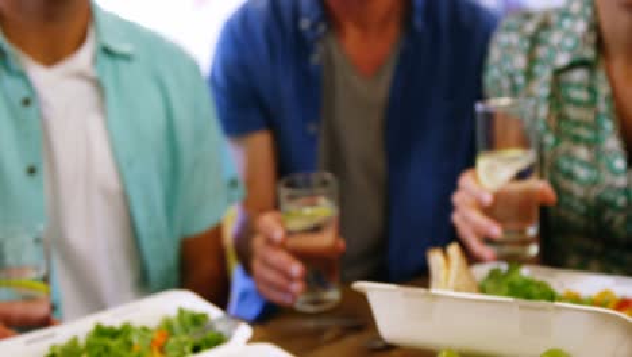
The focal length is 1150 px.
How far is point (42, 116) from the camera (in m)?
1.394
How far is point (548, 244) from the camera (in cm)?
143.4
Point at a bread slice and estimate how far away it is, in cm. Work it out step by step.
Pixel: (450, 269)
Edge pixels: (430, 249), (471, 291)
Span in pixels = √((471 − 430)² + (291 − 249)²) = 59 px
True span ≈ 5.9 cm
Distance = focal length × true span / span in pixels = 1150 × 5.9 / 59 = 115.0 cm
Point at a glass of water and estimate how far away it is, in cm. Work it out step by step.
Pixel: (511, 173)
Edge pixels: (503, 98), (519, 260)
Span in pixels = √((519 − 503)² + (260 − 98)²) = 163 px
True span ≈ 17.5 cm
Distance = focal length × true span / span in pixels = 1150 × 17.5 / 163 = 123.5 cm
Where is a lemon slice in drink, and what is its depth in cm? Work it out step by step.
Pixel: (501, 167)
Edge pixels: (478, 176), (534, 153)
Span in pixels = √((534 − 478)² + (176 − 153)²) = 61 px
True span ≈ 6.4 cm
Distance = focal length × true span / span in pixels = 1150 × 6.4 / 61 = 120.7 cm
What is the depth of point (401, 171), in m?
1.598
